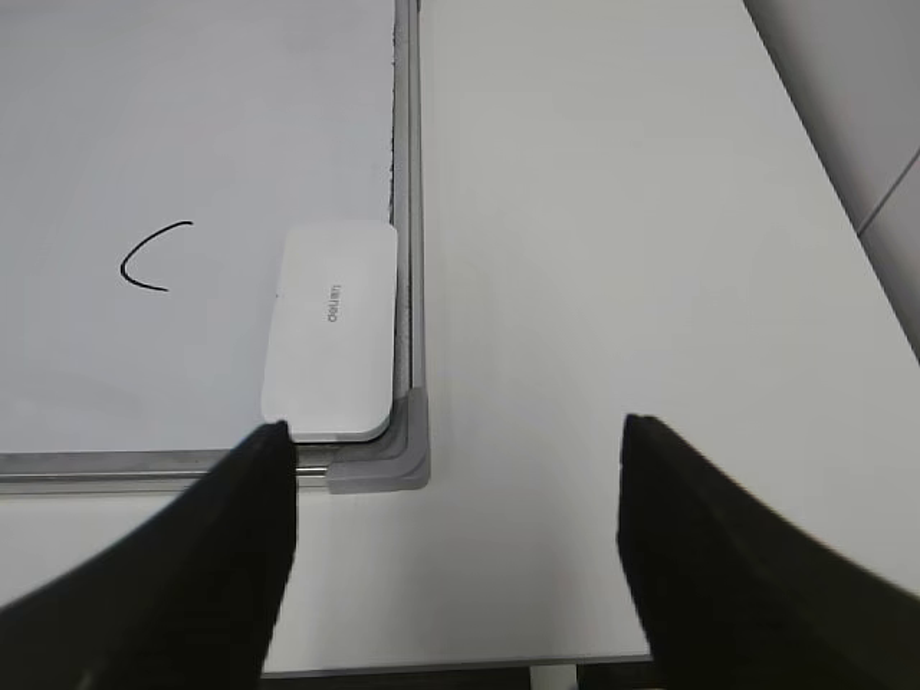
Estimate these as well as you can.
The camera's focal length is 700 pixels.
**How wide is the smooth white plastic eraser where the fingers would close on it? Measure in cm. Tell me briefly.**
6.1 centimeters

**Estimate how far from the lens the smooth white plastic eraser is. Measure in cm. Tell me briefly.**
The camera is 33.4 centimeters from the smooth white plastic eraser.

